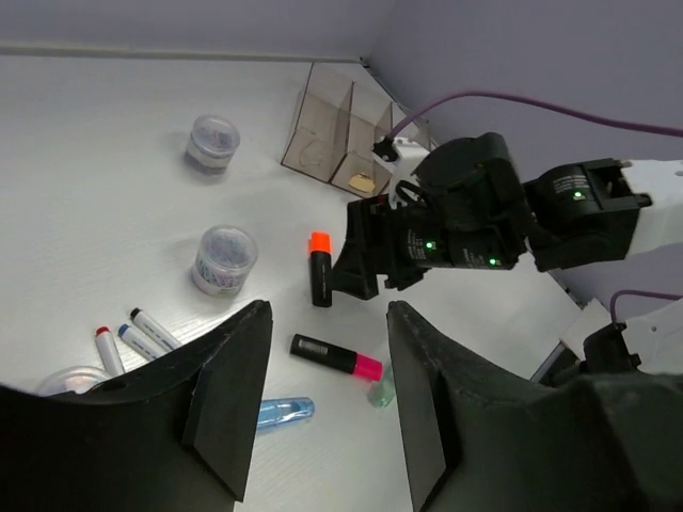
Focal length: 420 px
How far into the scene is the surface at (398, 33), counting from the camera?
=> 92.2cm.
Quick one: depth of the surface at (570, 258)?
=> 33.0cm.
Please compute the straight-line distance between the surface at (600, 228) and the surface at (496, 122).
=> 58.2cm.
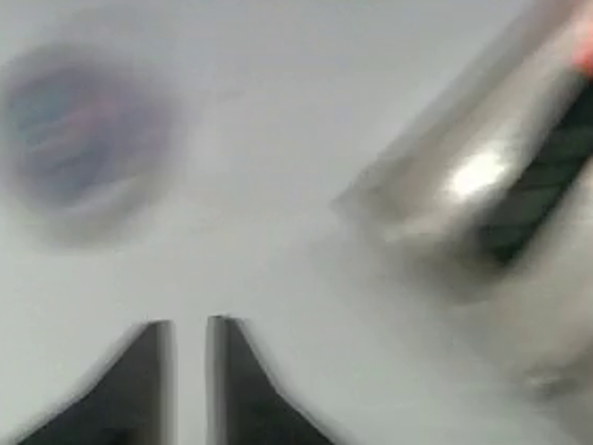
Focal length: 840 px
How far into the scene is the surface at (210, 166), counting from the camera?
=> 32.2cm.
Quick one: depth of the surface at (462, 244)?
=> 29.9cm.
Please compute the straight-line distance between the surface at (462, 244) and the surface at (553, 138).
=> 4.7cm.
